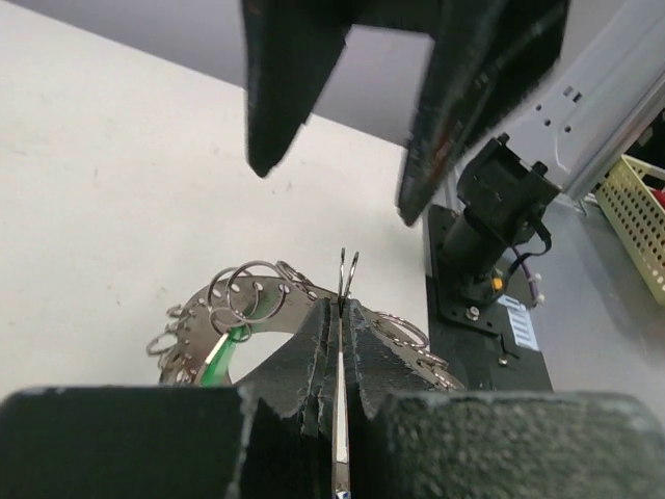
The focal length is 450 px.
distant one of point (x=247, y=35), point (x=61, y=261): point (x=61, y=261)
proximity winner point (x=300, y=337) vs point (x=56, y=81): point (x=300, y=337)
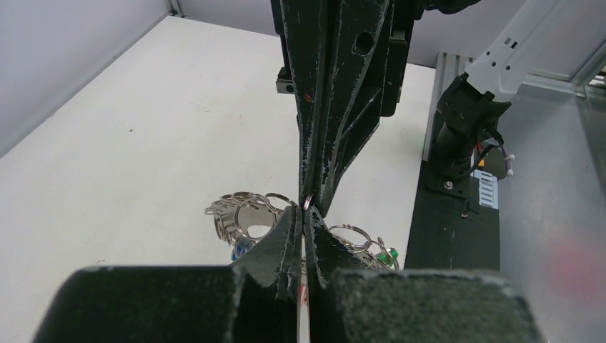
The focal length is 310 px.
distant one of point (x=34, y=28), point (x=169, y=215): point (x=34, y=28)
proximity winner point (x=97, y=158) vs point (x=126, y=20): point (x=97, y=158)
